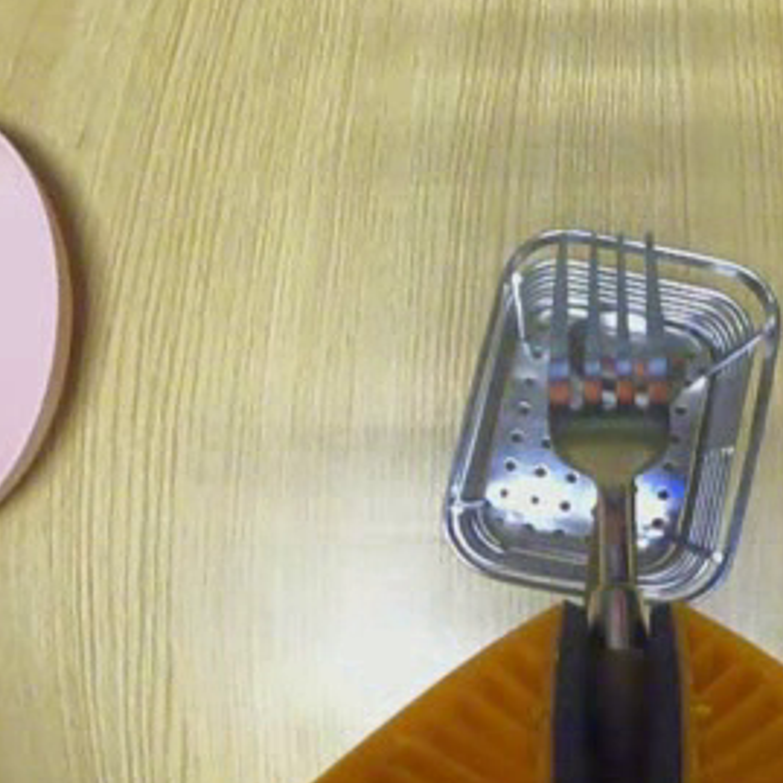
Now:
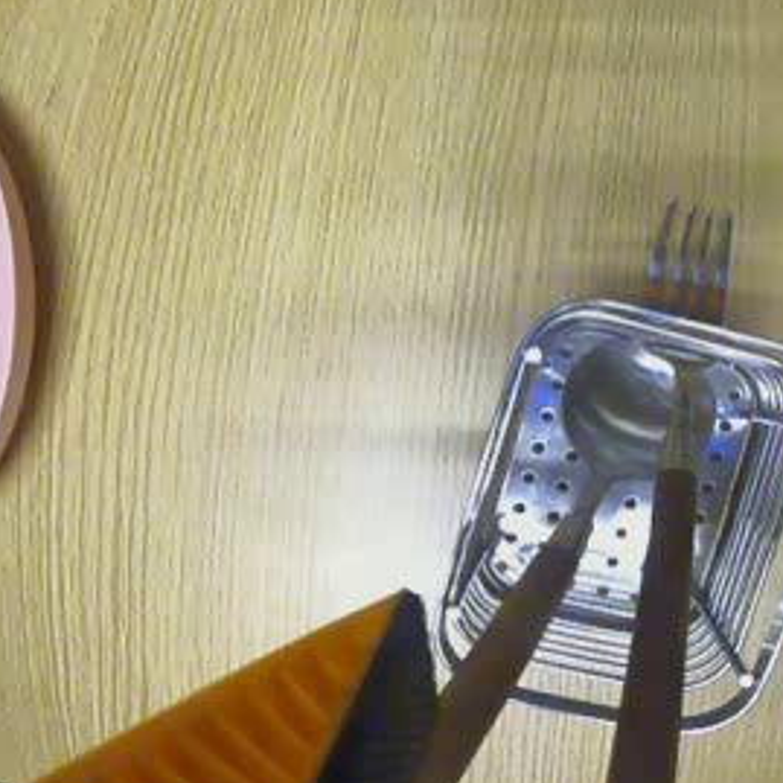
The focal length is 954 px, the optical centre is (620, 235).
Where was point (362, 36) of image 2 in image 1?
[354, 80]
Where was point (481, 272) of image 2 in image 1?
[468, 280]
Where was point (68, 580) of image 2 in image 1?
[96, 574]
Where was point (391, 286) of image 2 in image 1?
[390, 293]
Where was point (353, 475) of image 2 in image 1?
[362, 452]
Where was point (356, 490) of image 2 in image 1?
[365, 465]
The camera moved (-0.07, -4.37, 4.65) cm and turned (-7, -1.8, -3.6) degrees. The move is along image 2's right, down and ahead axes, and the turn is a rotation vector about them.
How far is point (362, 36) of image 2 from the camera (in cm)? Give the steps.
Match in image 1: (354, 80)
Lens distortion: too large to triangulate
Depth by eye ≈ 31.1 cm
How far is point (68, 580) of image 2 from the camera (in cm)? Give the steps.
Match in image 1: (96, 574)
Lens distortion: too large to triangulate
Depth by eye ≈ 26.5 cm
